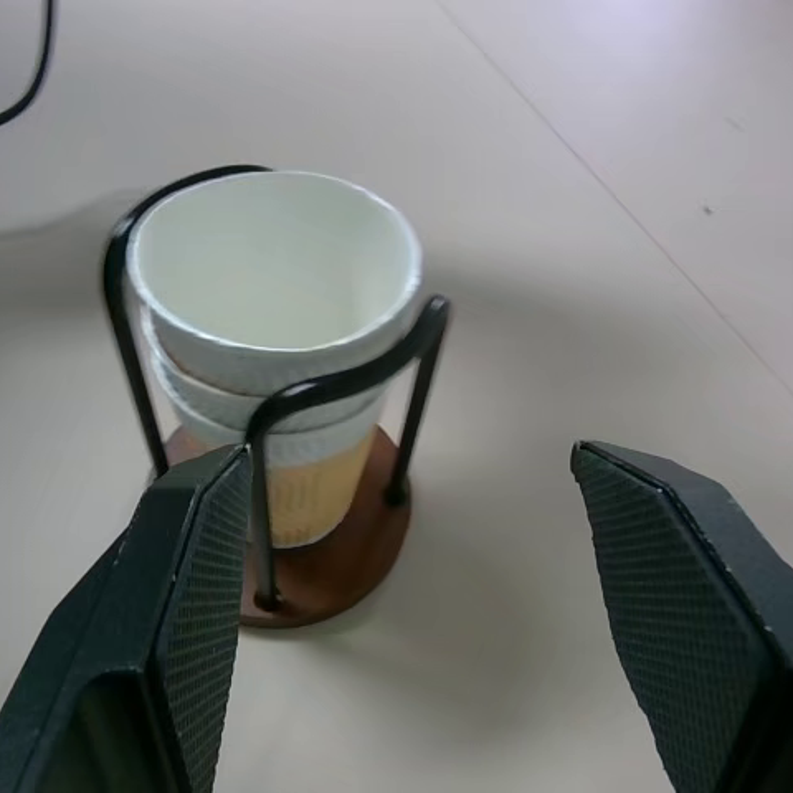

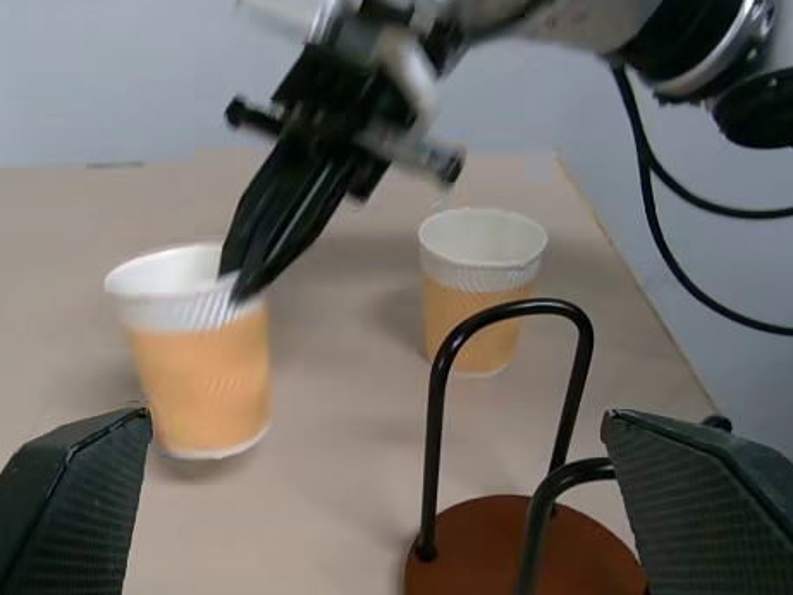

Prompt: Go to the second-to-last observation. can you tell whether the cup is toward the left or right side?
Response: left

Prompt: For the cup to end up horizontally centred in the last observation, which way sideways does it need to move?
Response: right

